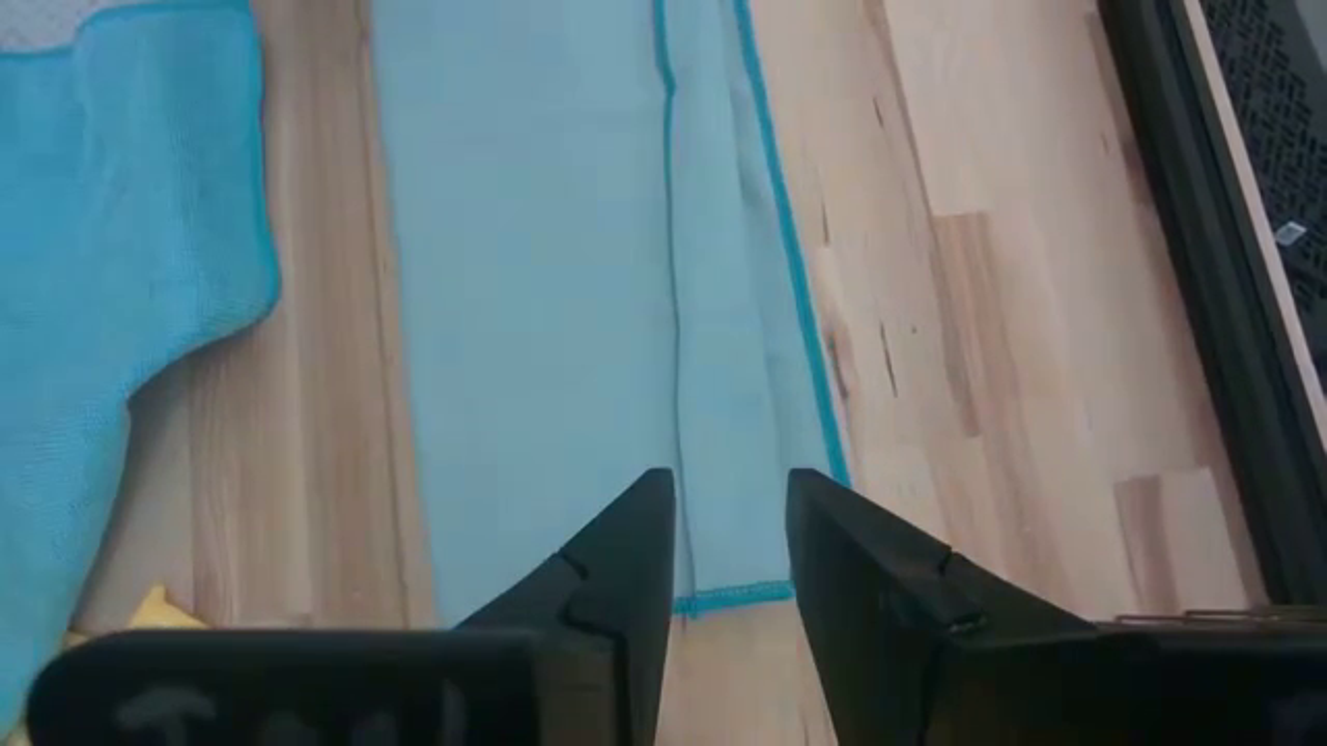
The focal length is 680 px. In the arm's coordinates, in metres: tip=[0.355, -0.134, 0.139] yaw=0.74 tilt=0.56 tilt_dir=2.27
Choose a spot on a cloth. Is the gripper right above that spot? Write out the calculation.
Cloth: pixel (614, 349)
Going straight down, the gripper lands at: (686, 503)
Offset right in the picture ≈ -0.028 m
Offset up in the picture ≈ 0.060 m
Picture right, in the arm's axes = (cos(yaw), sin(yaw)) = (cos(0.74), sin(0.74)) = (0.738, 0.674)
Picture up, in the arm's axes = (-sin(yaw), cos(yaw)) = (-0.674, 0.738)
Move = offset right × picture right + offset up × picture up = -0.028 × (0.738, 0.674) + 0.060 × (-0.674, 0.738) = (-0.061, 0.025) m
New position = tip + move = (0.355, -0.134) + (-0.061, 0.025) = (0.294, -0.109) m
Distance to move = √((-0.061)² + 0.025²) = 0.066 m
Lined up (within 0.02 m)? 0.066 ≥ 0.02, so no
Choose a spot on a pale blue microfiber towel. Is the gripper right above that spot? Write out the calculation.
Pale blue microfiber towel: pixel (135, 245)
Going straight down, the gripper lands at: (686, 503)
Offset right in the picture ≈ -0.212 m
Offset up in the picture ≈ 0.096 m
Picture right, in the arm's axes = (cos(yaw), sin(yaw)) = (cos(0.74), sin(0.74)) = (0.738, 0.674)
Picture up, in the arm's axes = (-sin(yaw), cos(yaw)) = (-0.674, 0.738)
Move = offset right × picture right + offset up × picture up = -0.212 × (0.738, 0.674) + 0.096 × (-0.674, 0.738) = (-0.221, -0.072) m
New position = tip + move = (0.355, -0.134) + (-0.221, -0.072) = (0.134, -0.206) m
Distance to move = √((-0.221)² + (-0.072)²) = 0.232 m
Lined up (within 0.02 m)? 0.232 ≥ 0.02, so no
